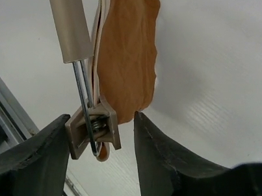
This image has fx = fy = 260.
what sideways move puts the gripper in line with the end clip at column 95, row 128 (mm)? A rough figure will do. Left 3 millimetres
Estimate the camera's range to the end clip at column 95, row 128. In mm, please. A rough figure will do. 142 millimetres
